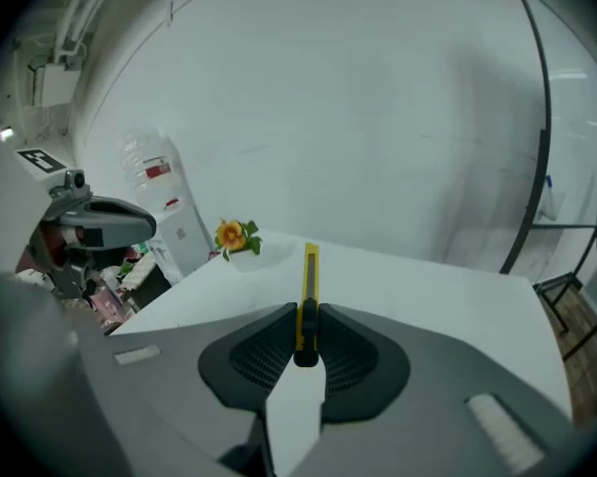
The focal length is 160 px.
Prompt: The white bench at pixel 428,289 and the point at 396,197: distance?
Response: 44.4 cm

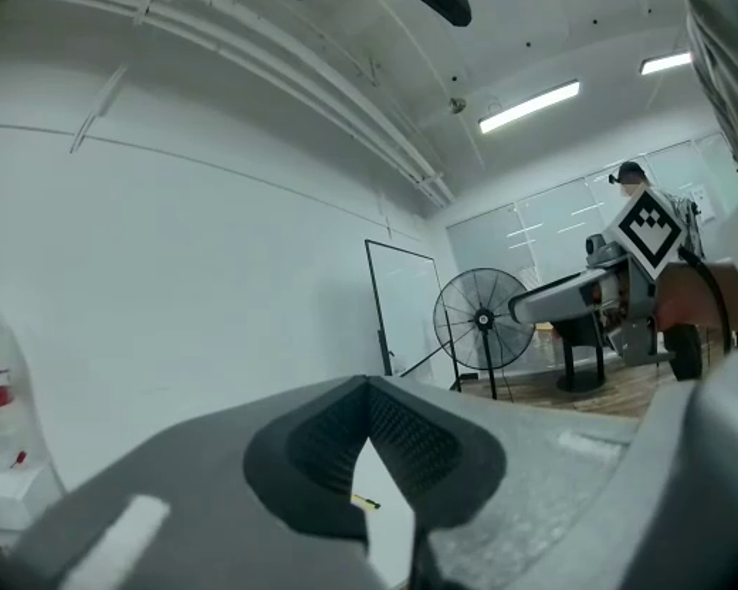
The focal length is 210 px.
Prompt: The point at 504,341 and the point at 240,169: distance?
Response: 212.7 cm

